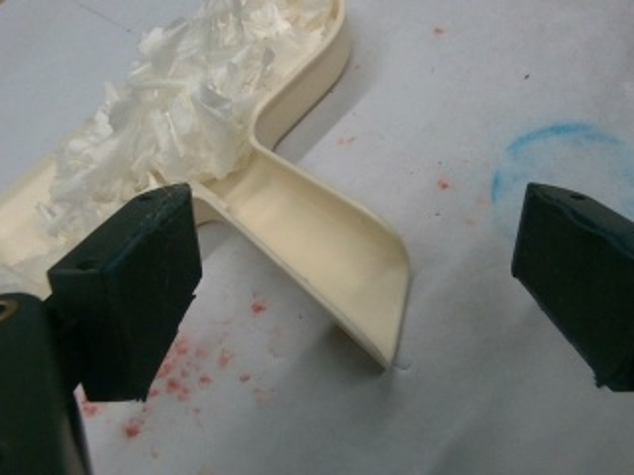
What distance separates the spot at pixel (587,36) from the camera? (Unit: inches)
The camera is 5.6 in from the spot at pixel (587,36).
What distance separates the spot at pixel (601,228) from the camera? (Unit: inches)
The camera is 2.8 in from the spot at pixel (601,228).
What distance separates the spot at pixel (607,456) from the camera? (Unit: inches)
The camera is 3.5 in from the spot at pixel (607,456).
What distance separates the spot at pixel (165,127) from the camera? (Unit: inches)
The camera is 5.8 in from the spot at pixel (165,127).
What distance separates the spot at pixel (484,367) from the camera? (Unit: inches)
The camera is 4.2 in from the spot at pixel (484,367).
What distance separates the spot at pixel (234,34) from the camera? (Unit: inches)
The camera is 6.5 in from the spot at pixel (234,34).
